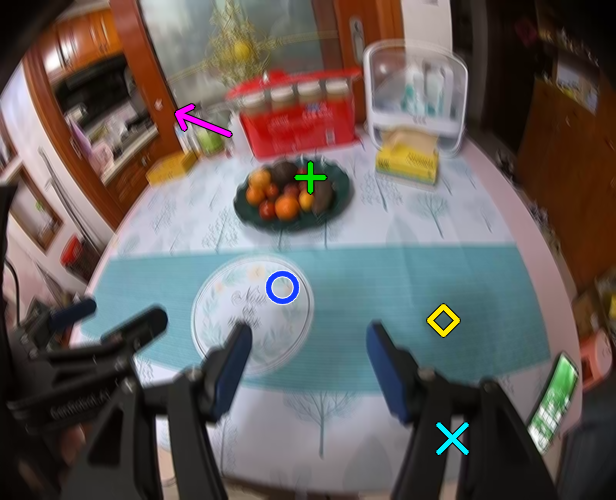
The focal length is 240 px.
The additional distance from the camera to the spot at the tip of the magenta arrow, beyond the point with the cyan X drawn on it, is 445 mm.
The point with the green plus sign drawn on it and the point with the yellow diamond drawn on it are 365 mm apart.
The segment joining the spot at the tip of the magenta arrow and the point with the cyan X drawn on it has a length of 1119 mm.
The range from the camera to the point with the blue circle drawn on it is 361 mm.
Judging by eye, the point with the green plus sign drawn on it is 463 mm from the camera.
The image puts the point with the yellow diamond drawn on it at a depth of 286 mm.
